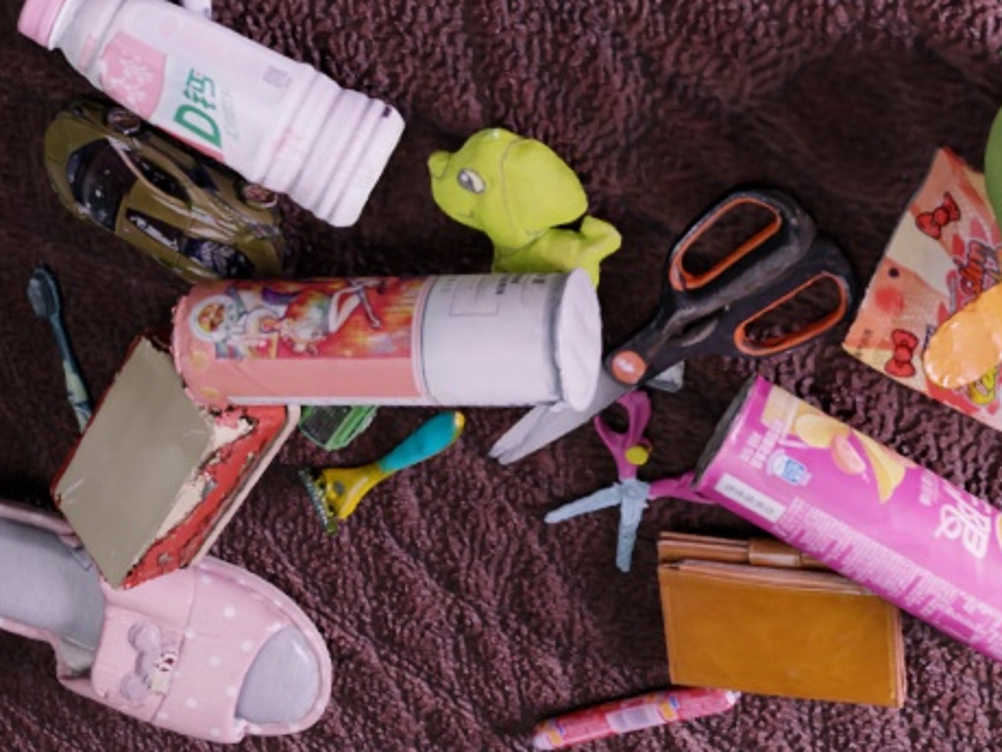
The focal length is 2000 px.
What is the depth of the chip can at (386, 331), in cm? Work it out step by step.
Opposite edges: (172, 347), (600, 339)
Physical size across the line of sight ≈ 22.2 cm
Apparent size = sqrt((600 - 172)^2 + (347 - 339)^2) = 428 px
Depth = focal length * physical size / apparent size = 2000 * 22.2 / 428 = 103.7 cm
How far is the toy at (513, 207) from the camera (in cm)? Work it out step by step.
Opposite edges: (467, 139), (595, 285)
Physical size across the line of sight ≈ 9.9 cm
Apparent size = sqrt((595 - 467)^2 + (285 - 139)^2) = 194 px
Depth = focal length * physical size / apparent size = 2000 * 9.9 / 194 = 102.1 cm
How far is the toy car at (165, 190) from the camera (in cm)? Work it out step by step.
Opposite edges: (45, 130), (286, 271)
Physical size across the line of sight ≈ 15.4 cm
Apparent size = sqrt((286 - 45)^2 + (271 - 130)^2) = 279 px
Depth = focal length * physical size / apparent size = 2000 * 15.4 / 279 = 110.4 cm
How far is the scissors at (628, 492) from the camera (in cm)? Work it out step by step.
Opposite edges: (640, 391), (552, 523)
Physical size across the line of sight ≈ 8.7 cm
Apparent size = sqrt((640 - 552)^2 + (523 - 391)^2) = 159 px
Depth = focal length * physical size / apparent size = 2000 * 8.7 / 159 = 109.4 cm
